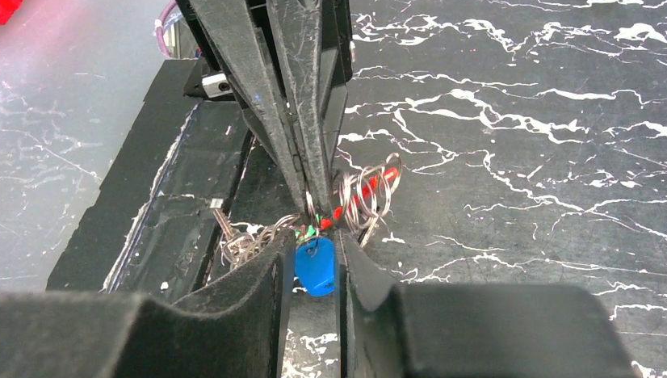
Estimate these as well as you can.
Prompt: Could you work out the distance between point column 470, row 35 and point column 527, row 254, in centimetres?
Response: 23.9 centimeters

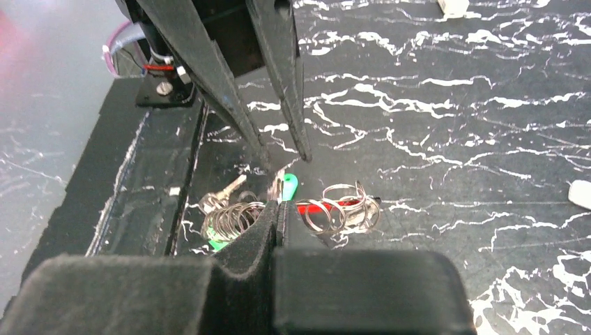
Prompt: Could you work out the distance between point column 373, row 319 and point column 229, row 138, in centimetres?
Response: 31.2 centimeters

